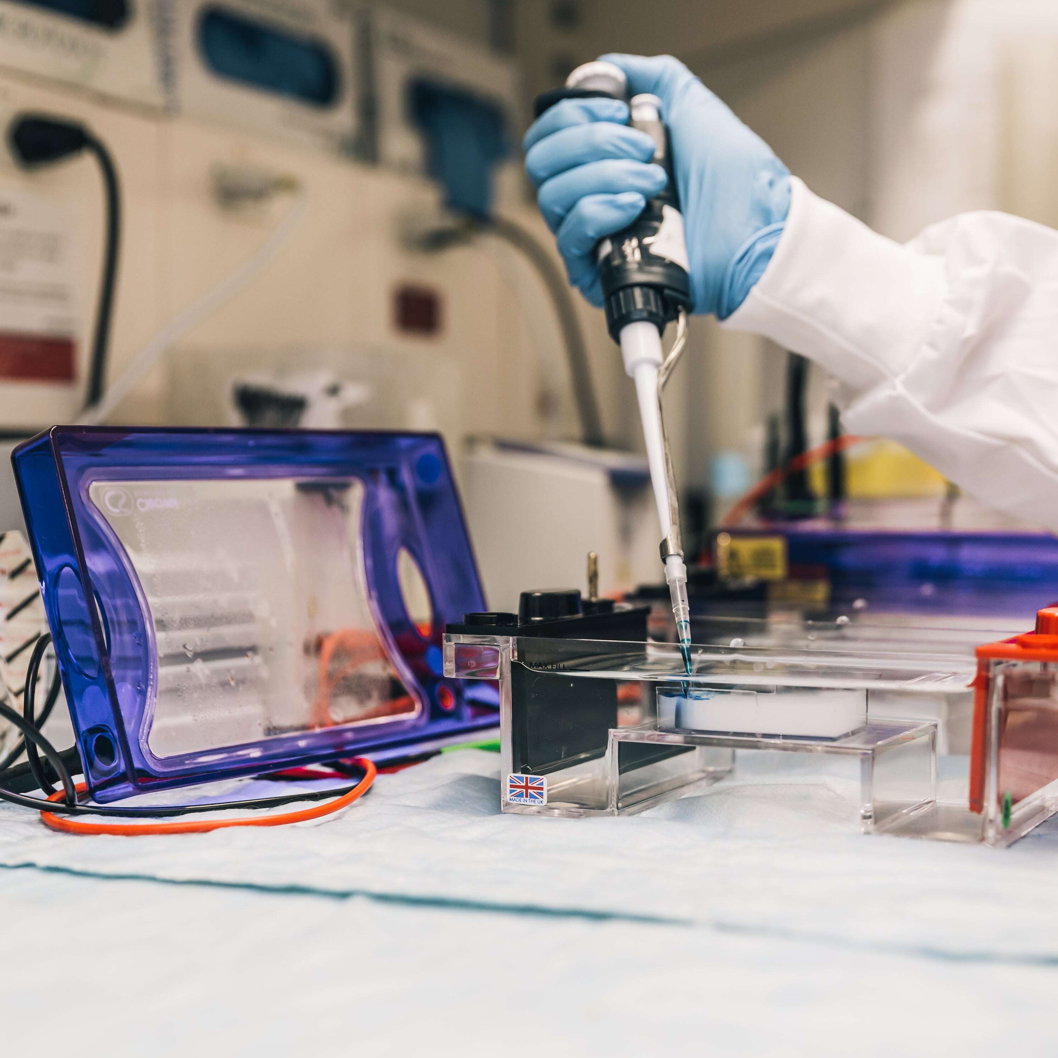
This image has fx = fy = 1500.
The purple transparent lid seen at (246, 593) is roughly 0.188 meters across.
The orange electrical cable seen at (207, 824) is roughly 0.004 meters across.
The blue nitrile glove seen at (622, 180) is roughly 0.117 meters across.
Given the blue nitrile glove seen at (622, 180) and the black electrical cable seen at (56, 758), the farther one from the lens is the blue nitrile glove.
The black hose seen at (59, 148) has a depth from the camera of 1.003 meters.
